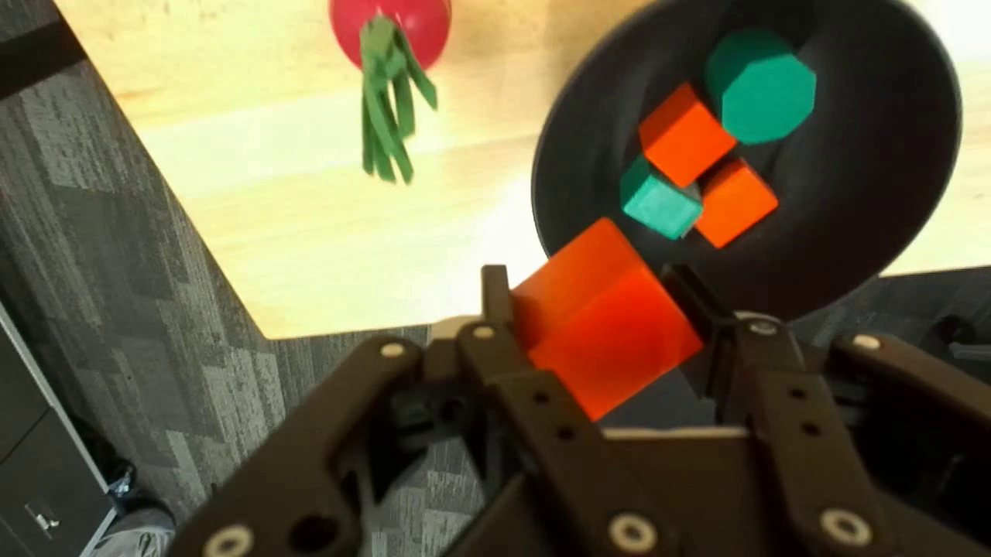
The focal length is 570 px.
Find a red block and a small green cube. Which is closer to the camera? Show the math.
Red block: pixel (619, 345), depth ≈ 14.1 cm
Small green cube: pixel (662, 204), depth ≈ 28.2 cm
Compare the depths: 14.1 < 28.2
Closer: red block
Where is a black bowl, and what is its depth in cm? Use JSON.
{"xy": [867, 178], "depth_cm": 26.3}
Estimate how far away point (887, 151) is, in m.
0.25
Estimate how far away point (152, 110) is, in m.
0.32
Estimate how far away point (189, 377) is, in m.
1.88
